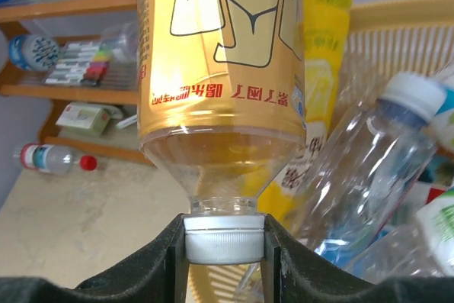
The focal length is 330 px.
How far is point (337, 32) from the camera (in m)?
0.195
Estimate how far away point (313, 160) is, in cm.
21.8
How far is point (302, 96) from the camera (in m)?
0.120
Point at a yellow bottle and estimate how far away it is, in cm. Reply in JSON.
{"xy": [221, 125], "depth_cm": 10.1}
